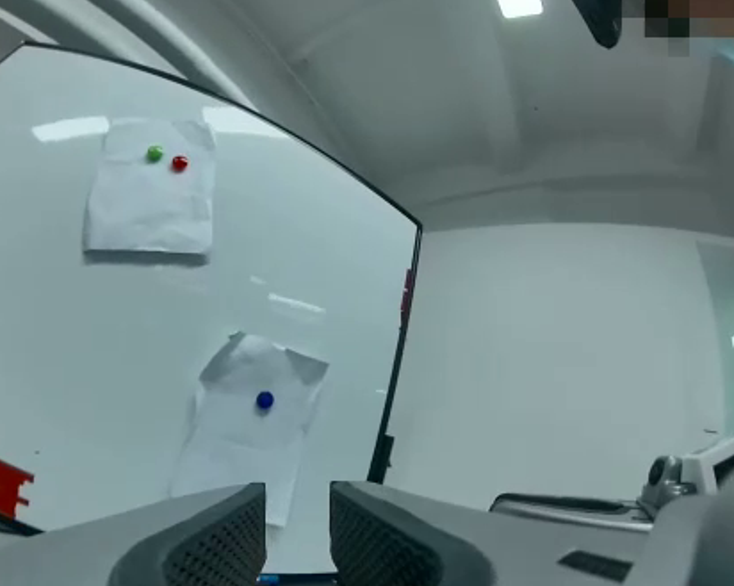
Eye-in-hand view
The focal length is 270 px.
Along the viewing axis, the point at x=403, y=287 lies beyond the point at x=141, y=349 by 385 millimetres.
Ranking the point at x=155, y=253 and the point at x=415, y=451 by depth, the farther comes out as the point at x=415, y=451.
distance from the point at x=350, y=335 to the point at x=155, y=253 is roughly 383 millimetres
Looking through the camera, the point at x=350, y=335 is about 535 millimetres away.
